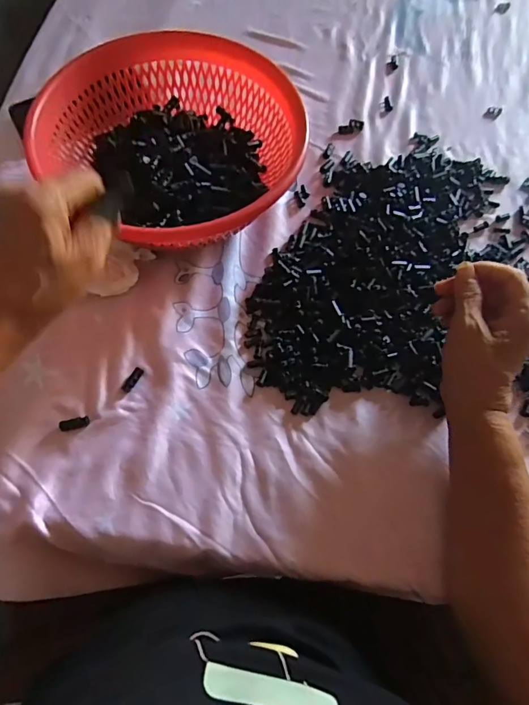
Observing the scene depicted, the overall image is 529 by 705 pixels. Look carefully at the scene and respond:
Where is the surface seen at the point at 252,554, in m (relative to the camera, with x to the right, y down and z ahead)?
(-0.010, 0.167, 0.372)

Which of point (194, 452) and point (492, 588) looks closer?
point (492, 588)

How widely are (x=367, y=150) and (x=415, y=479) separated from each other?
0.380 m

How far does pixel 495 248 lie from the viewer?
48.4 centimetres

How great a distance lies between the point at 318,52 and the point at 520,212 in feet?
1.110

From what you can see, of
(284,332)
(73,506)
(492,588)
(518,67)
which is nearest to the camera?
(492,588)

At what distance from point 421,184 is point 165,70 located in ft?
1.011

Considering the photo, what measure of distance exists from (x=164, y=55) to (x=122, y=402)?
0.363 meters

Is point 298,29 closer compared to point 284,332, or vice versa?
point 284,332

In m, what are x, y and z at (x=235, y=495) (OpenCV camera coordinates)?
(-0.025, 0.124, 0.390)

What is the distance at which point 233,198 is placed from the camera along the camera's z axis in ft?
1.473

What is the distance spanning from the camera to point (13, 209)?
0.279m

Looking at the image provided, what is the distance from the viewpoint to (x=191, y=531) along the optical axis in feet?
1.240

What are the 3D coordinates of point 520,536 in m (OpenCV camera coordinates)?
(0.186, 0.134, 0.327)

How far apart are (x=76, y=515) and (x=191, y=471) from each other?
0.101 metres

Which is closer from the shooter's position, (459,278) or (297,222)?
(459,278)

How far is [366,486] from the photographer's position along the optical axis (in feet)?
1.299

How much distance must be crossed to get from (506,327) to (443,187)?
219mm

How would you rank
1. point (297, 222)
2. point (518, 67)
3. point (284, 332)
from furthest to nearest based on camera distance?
point (518, 67)
point (297, 222)
point (284, 332)

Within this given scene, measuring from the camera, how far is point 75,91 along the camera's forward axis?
0.460 meters

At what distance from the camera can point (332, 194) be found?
0.507m

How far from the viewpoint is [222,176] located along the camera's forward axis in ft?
1.474

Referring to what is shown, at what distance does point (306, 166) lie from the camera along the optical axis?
524mm
